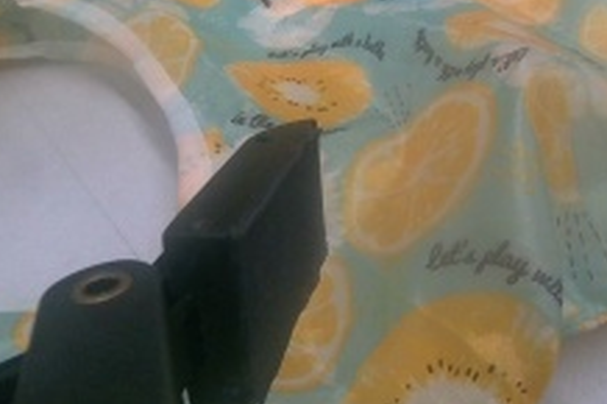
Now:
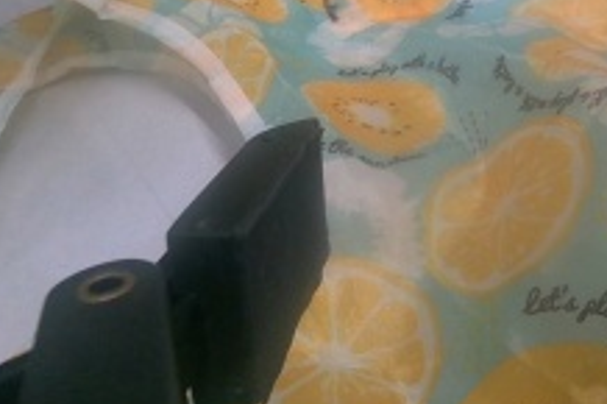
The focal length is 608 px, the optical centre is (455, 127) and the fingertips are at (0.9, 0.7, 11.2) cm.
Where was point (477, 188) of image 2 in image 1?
[397, 157]
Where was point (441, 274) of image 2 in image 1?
[358, 241]
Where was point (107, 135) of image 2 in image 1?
[32, 125]
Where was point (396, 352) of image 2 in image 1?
[310, 316]
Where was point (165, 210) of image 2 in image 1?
[92, 196]
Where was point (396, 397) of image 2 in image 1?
[307, 357]
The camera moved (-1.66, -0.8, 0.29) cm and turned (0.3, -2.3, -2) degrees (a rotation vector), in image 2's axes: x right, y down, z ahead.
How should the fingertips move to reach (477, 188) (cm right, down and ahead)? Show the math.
Same point in image 1: (397, 157)
Lens distortion: small
Corrected for the turn = (397, 157) rotated by (-0.3, 2.3, 2) degrees = (420, 158)
Shift in x = 420 - 477 = -57 px
Pixels from centre = 420 - 455 = -35 px
Depth = (focal length * move right - pixels from centre * move ahead) / shift = (608 * (-1.66) - (-35) * 0.29) / (-57) = (-1009.28 - (-10.15)) / (-57) = -999.13 / (-57) = 17.5 cm
Right of the camera = (x - centre x) * depth / focal length = (477 - 455) * 17.5 / 608 = 0.6 cm
Down from the camera = (y - centre y) * depth / focal length = (188 - 127) * 17.5 / 608 = 1.8 cm
From the fingertips = (right, down, depth) - fingertips = (0.6, 1.8, 17.5) - (0.9, 0.7, 11.2) = (-0.3, 1.1, 6.3) cm
Would closing now pinch that exact spot? no
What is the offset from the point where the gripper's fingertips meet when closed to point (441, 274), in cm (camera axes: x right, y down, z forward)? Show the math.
Same point in image 1: (358, 241)
Lens distortion: small
Corrected for the turn = (358, 241) rotated by (-0.3, 2.3, 2) degrees = (379, 241)
Shift in x = 379 - 441 = -62 px
Pixels from centre = 379 - 455 = -76 px
Depth = (focal length * move right - pixels from centre * move ahead) / shift = (608 * (-1.66) - (-76) * 0.29) / (-62) = (-1009.28 - (-22.04)) / (-62) = -987.24 / (-62) = 15.9 cm
Right of the camera = (x - centre x) * depth / focal length = (441 - 455) * 15.9 / 608 = -0.4 cm
Down from the camera = (y - centre y) * depth / focal length = (274 - 127) * 15.9 / 608 = 3.8 cm
From the fingertips = (right, down, depth) - fingertips = (-0.4, 3.8, 15.9) - (0.9, 0.7, 11.2) = (-1.3, 3.1, 4.7) cm
Would closing now pinch that exact spot? no
